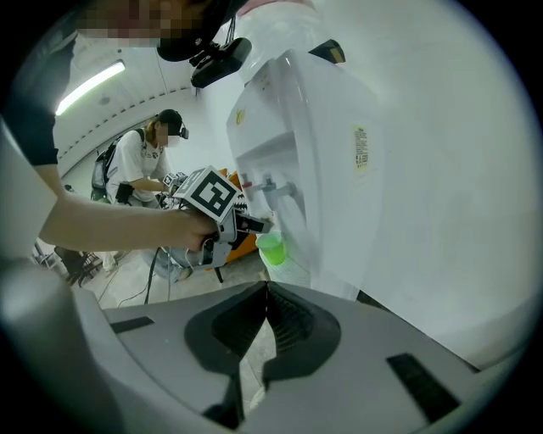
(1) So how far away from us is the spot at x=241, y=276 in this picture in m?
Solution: 0.913 m
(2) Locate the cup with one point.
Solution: x=274, y=248
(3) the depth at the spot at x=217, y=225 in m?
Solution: 0.180 m
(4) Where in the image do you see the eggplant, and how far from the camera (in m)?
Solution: I can't find the eggplant in this picture.
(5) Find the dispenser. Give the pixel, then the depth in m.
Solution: x=339, y=169, 0.153 m
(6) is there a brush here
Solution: nope
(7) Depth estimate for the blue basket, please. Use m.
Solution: I don't see the blue basket anywhere in the frame.
